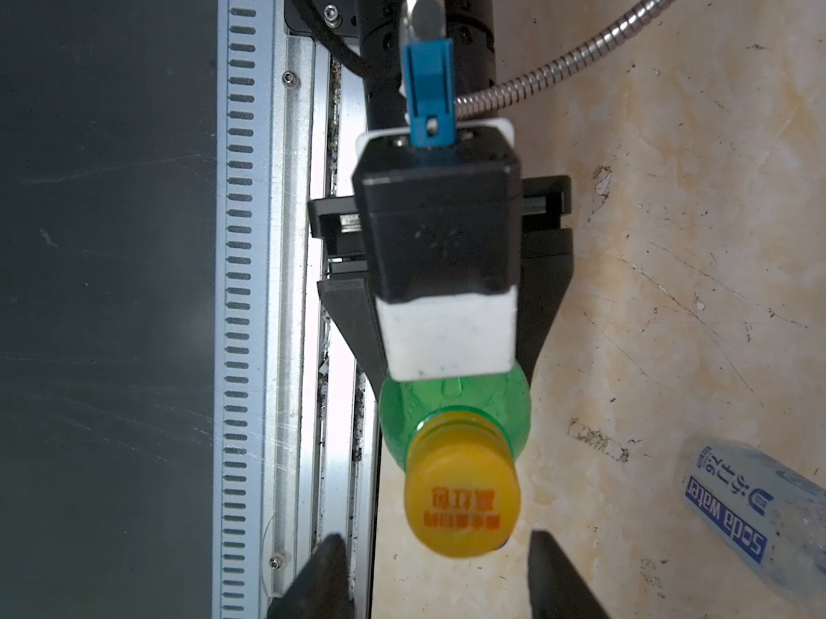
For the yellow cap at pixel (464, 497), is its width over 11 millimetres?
Yes.

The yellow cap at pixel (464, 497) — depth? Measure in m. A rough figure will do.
0.10 metres.

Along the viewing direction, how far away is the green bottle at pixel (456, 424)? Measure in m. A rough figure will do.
0.10 metres.

